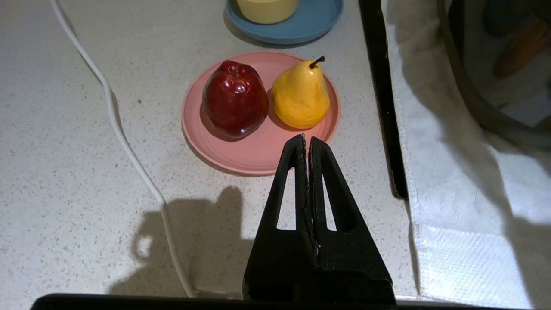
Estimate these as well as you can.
Question: Quick one: is the yellow pear under 9 centimeters wide? Reply YES or NO.
Answer: YES

Question: width of the red apple? Measure in cm. Number only.
Answer: 7.5

Question: What's the distance to the pink plate from the camera position? Measure in cm. Number only.
Answer: 34.6

Question: please estimate depth for the red apple
Measure in cm. Number only.
Answer: 29.3

